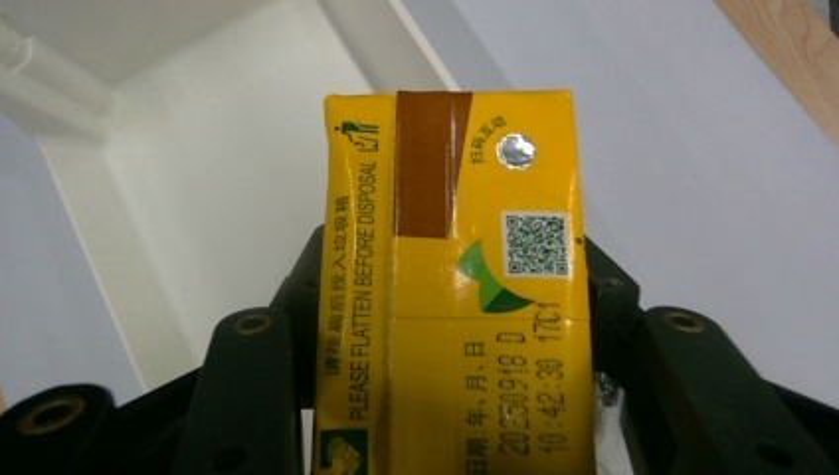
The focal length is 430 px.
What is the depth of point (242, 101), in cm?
27.3
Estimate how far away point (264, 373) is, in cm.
6.0
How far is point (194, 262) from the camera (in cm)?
25.6
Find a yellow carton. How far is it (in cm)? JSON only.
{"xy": [456, 349], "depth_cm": 7.0}
